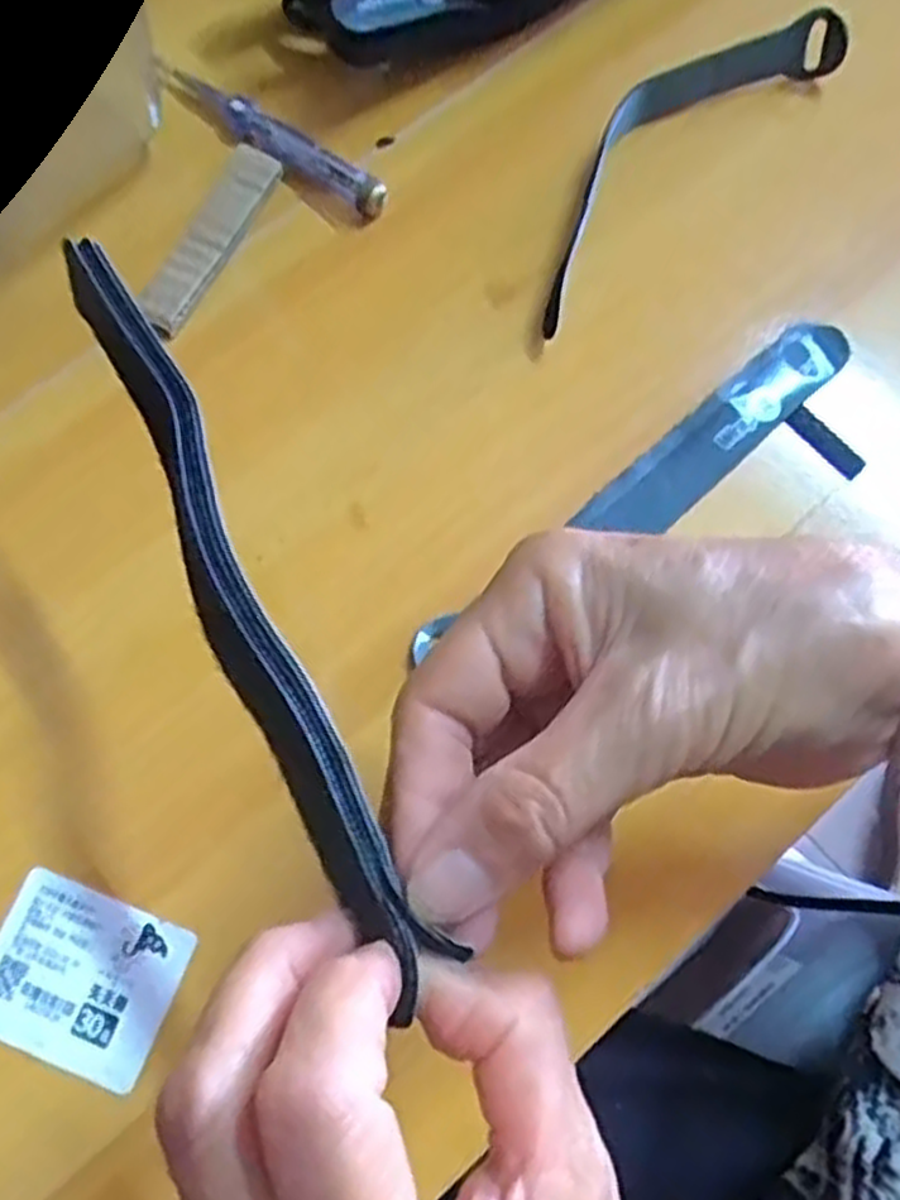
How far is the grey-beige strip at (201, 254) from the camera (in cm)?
36.9
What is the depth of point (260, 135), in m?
0.368
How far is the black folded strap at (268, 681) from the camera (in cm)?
20.8
